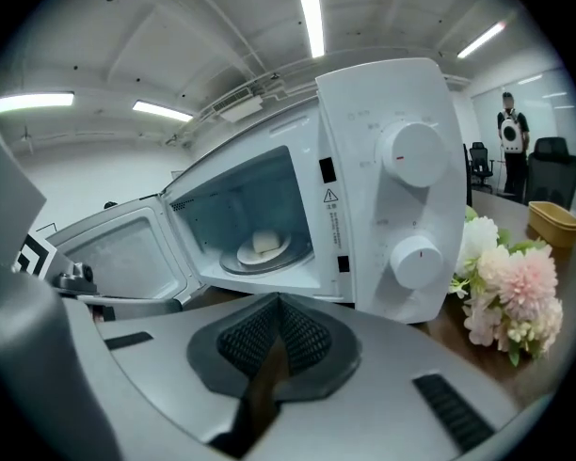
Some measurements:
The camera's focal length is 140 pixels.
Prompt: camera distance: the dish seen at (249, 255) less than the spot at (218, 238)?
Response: Yes.

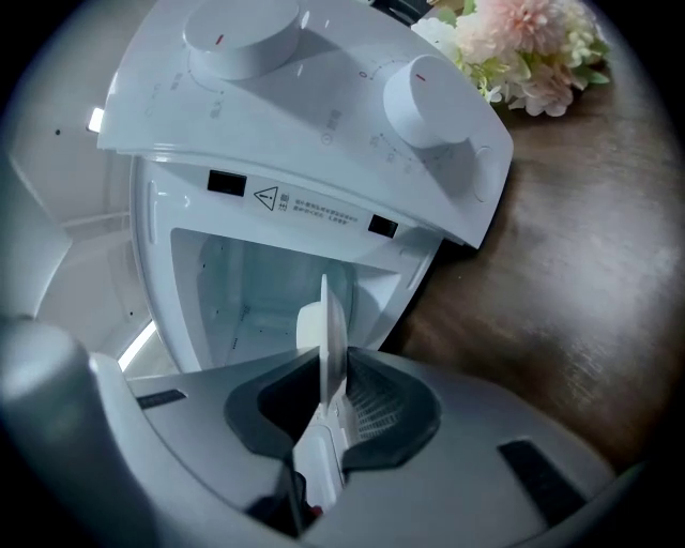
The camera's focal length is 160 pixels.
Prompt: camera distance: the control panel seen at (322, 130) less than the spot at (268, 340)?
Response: Yes.

